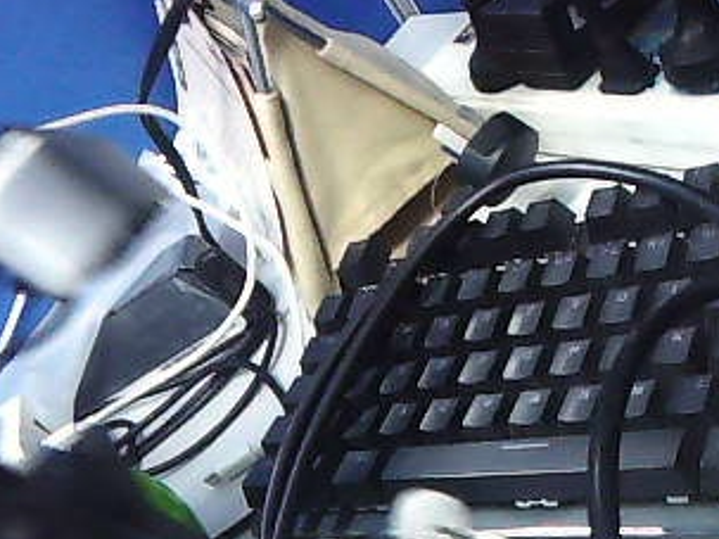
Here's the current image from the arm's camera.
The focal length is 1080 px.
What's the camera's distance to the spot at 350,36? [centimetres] 48
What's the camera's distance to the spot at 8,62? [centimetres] 60
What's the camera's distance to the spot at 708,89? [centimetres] 42
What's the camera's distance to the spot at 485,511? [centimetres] 35
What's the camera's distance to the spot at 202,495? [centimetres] 48
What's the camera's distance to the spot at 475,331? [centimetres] 38
